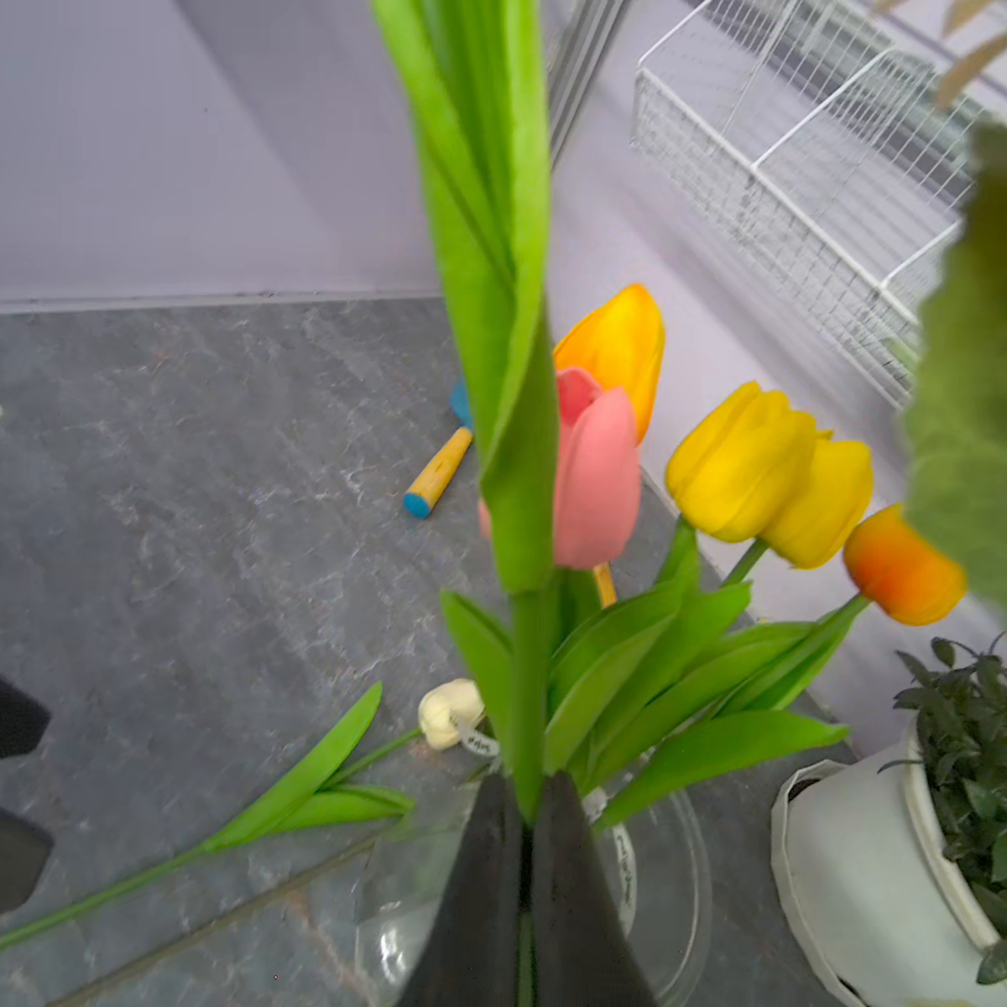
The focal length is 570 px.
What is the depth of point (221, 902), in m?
0.288
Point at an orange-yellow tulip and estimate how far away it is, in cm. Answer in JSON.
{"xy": [902, 575], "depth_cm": 17.8}
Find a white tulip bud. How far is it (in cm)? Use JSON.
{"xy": [449, 707], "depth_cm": 35.9}
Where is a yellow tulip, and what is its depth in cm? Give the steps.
Location: (740, 466)
Opposite edges: (701, 421), (784, 503)
Apparent span = √((784 − 701)² + (503 − 421)²) = 117 px
Physical span ≈ 3.3 cm
Distance = focal length × physical span / apparent span = 570 × 3.3 / 117 = 16.1 cm
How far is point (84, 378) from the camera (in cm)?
42.9
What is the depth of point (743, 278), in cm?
53.8
